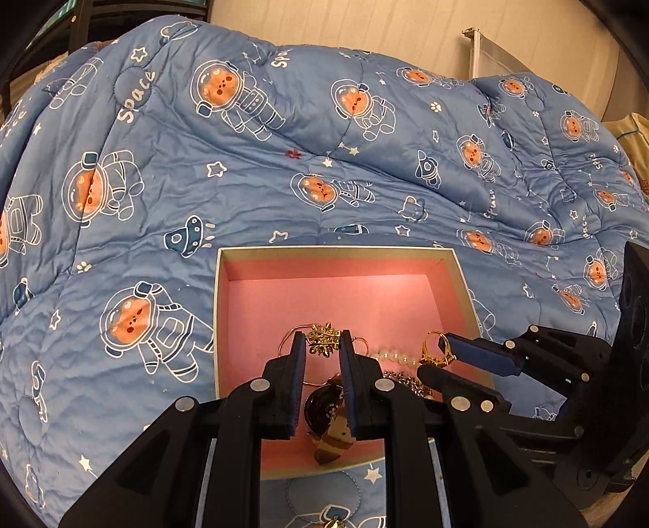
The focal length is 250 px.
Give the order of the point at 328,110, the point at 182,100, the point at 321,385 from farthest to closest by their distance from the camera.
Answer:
1. the point at 328,110
2. the point at 182,100
3. the point at 321,385

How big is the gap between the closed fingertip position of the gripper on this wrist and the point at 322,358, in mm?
64

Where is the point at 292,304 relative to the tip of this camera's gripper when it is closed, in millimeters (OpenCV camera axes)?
(-25, -9, 72)

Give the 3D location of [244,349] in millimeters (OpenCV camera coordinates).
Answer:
(-60, 58, 177)

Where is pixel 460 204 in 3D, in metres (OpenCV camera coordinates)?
(0.247, -0.124, 0.387)

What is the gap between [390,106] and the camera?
0.31 metres

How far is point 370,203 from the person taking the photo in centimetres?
33.6

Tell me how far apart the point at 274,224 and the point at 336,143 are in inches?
6.07

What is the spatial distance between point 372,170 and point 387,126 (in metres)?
0.07

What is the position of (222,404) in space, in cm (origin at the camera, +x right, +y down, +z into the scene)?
(-3.6, 4.6, 7.4)

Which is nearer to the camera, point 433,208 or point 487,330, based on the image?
point 487,330

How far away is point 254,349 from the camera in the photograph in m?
0.18

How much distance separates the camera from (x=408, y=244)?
279 millimetres

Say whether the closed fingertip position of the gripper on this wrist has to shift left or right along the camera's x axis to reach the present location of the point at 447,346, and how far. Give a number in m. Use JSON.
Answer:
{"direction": "right", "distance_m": 0.080}

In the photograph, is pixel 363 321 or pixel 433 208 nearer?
pixel 363 321

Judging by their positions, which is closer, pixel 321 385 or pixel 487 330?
pixel 321 385

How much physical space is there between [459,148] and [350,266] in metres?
0.37

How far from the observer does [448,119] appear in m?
0.35

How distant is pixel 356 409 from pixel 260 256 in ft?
0.43

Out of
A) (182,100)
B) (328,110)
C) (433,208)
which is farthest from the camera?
(433,208)

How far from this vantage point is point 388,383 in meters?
0.08

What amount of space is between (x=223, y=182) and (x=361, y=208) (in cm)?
18.2

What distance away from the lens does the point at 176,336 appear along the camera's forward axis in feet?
0.56

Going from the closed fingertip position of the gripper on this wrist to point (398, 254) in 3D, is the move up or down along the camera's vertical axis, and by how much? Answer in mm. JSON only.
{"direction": "up", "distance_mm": 50}

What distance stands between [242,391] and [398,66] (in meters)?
0.57

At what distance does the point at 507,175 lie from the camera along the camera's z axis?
0.40m

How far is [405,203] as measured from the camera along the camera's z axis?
352mm
